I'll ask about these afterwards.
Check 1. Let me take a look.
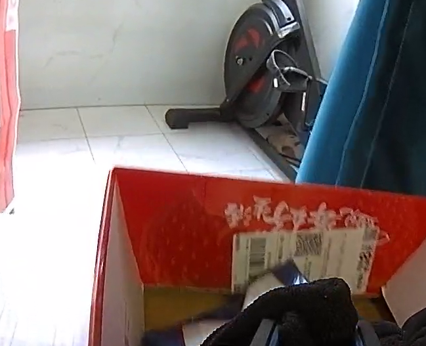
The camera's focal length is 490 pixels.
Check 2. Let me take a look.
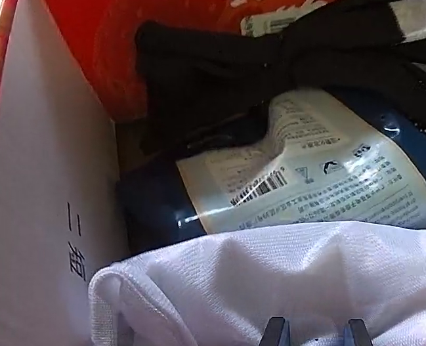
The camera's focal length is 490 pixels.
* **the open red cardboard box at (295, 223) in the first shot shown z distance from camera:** 0.4 m
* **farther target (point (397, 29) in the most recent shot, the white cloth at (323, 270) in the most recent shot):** point (397, 29) in the most recent shot
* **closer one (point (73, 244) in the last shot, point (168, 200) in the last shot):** point (73, 244) in the last shot
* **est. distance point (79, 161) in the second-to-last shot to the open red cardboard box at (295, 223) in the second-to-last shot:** 1.3 m
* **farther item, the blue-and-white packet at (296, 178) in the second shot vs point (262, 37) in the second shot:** point (262, 37) in the second shot
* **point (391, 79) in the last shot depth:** 0.2 m
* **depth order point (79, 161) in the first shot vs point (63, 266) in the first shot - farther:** point (79, 161) in the first shot
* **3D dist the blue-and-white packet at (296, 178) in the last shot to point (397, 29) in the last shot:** 0.1 m
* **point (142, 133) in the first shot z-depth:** 1.8 m
